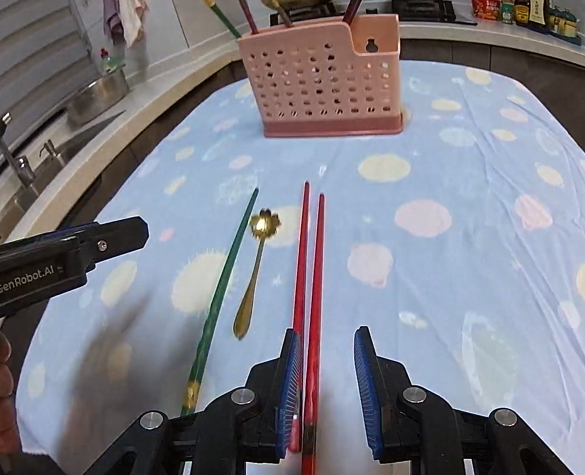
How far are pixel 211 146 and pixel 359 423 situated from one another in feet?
1.317

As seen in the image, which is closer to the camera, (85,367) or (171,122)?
(85,367)

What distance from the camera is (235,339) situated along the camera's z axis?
20.5 cm

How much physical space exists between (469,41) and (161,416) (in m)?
0.978

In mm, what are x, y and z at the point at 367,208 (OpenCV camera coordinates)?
(65, -26, 261)

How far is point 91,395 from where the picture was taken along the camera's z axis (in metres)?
0.195

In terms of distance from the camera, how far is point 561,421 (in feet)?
0.328

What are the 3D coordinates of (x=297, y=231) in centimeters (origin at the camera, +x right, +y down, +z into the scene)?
(0.5, -0.5, 26.1)

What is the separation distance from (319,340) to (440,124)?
0.315 meters

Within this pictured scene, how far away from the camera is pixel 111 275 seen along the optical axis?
0.291 metres

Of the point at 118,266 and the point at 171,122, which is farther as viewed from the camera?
the point at 171,122

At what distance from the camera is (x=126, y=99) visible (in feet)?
2.571

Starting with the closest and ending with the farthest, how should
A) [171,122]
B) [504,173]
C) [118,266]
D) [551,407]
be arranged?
[551,407]
[504,173]
[118,266]
[171,122]

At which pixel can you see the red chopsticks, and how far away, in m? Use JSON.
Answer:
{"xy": [316, 302], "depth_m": 0.210}

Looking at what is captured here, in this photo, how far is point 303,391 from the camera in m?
0.166

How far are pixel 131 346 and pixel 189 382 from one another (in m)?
0.075

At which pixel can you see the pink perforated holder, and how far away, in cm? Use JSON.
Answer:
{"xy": [324, 83], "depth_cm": 31.6}

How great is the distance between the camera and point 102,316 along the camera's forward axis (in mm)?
253

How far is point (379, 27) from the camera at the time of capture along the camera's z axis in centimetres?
28.9
